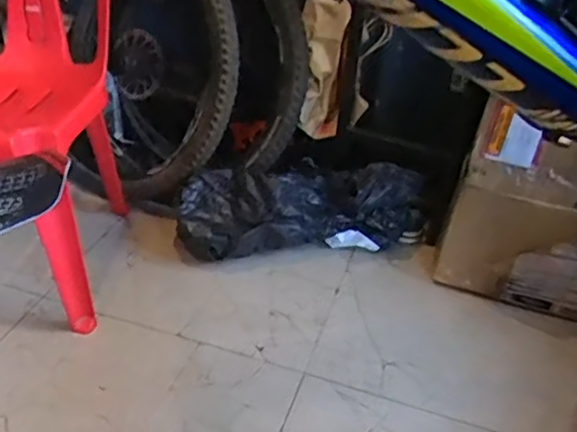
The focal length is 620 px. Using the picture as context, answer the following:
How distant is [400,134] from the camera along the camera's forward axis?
1.490m

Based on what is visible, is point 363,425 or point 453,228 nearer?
point 363,425

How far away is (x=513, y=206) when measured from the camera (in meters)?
1.298

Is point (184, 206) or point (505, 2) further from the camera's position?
point (184, 206)

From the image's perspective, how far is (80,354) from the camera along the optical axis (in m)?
1.198

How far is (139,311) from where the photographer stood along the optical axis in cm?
130.2

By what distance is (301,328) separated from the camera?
1.295 m

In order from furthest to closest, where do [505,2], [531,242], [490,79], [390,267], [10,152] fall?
[390,267] > [531,242] > [10,152] > [490,79] > [505,2]

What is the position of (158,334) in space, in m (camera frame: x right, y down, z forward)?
(-0.272, 0.248, 1.260)

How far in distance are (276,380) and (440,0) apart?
3.157 feet

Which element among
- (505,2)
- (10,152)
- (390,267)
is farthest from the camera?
(390,267)

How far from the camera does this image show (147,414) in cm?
108.4

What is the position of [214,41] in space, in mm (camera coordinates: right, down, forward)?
(-172, -400, 1447)

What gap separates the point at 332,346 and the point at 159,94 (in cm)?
99.7

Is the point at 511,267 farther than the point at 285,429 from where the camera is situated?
Yes

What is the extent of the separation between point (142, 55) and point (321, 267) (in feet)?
2.440

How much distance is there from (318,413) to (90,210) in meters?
0.929

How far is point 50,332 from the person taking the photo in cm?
123.5

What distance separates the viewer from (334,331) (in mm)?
1299

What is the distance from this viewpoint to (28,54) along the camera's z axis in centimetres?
132.4

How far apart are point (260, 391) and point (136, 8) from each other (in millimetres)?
1145

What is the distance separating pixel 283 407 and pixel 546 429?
0.480 meters

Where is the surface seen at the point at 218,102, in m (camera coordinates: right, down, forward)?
(-0.164, -0.261, 1.446)
